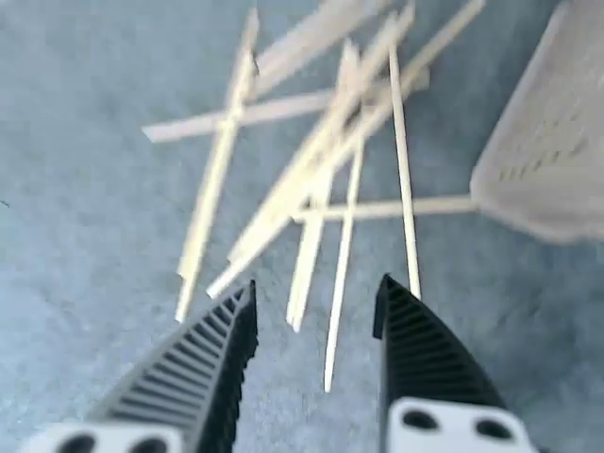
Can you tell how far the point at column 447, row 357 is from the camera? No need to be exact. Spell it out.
nine centimetres

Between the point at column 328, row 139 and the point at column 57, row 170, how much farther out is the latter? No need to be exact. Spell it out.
six centimetres

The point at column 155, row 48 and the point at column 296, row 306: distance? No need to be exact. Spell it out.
twenty-four centimetres

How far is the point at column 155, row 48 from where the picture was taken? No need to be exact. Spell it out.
thirty-five centimetres

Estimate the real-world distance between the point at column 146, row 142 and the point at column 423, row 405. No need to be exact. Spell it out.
thirty-three centimetres

